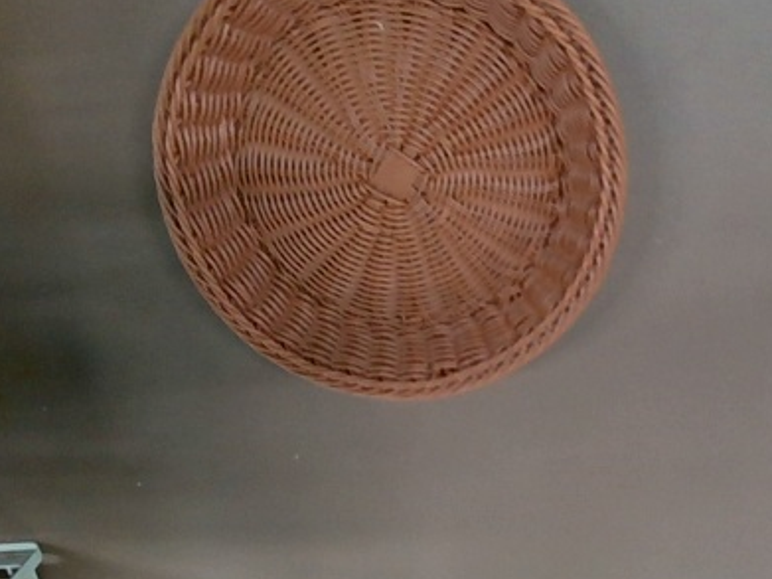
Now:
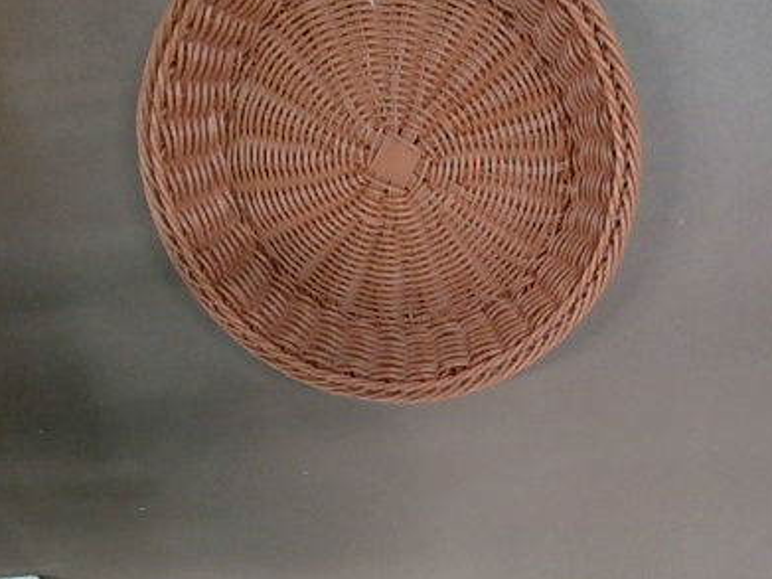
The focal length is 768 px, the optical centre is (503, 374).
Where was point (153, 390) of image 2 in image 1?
[154, 375]
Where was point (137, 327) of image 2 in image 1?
[141, 315]
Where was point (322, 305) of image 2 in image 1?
[321, 304]
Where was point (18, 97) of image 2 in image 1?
[33, 94]
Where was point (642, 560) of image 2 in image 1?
[607, 546]
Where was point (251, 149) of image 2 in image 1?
[259, 156]
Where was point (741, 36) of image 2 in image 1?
[724, 75]
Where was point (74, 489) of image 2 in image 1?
[74, 463]
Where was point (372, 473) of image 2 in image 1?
[360, 459]
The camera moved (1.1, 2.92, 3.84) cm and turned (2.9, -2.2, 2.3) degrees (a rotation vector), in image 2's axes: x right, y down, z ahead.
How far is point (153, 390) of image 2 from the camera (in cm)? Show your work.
In image 1: (154, 375)
Lens distortion: small
Corrected for the turn = (154, 375) rotated by (-2.9, 2.2, -2.3) degrees = (189, 427)
Disparity in y = 427 − 390 = 37 px
Pixels from centre = 427 − 374 = 53 px
Depth = (focal length × move down − pixels from centre × move ahead) / disparity = (768 × 2.92 − 53 × 3.84) / 37 = (2242.56 − 203.52) / 37 = 2039.04 / 37 = 55.1 cm
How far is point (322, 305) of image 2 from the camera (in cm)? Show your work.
In image 1: (321, 304)
Lens distortion: small
Corrected for the turn = (321, 304) rotated by (-2.9, 2.2, -2.3) degrees = (351, 350)
Disparity in y = 350 − 305 = 45 px
Pixels from centre = 350 − 374 = -24 px
Depth = (focal length × move down − pixels from centre × move ahead) / disparity = (768 × 2.92 − (-24) × 3.84) / 45 = (2242.56 − (-92.16)) / 45 = 2334.72 / 45 = 51.9 cm
